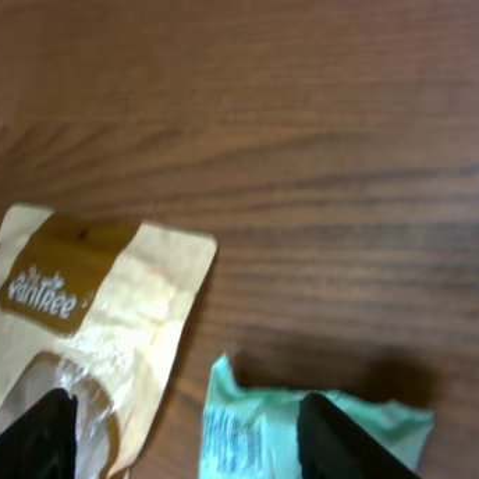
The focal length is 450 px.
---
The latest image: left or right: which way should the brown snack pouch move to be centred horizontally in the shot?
right
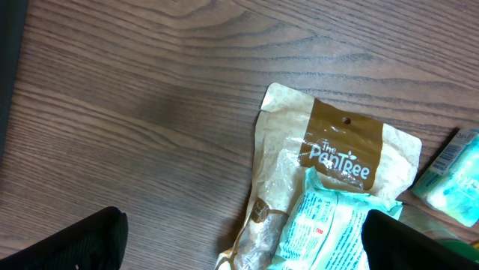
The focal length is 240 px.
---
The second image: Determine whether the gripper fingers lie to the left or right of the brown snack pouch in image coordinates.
left
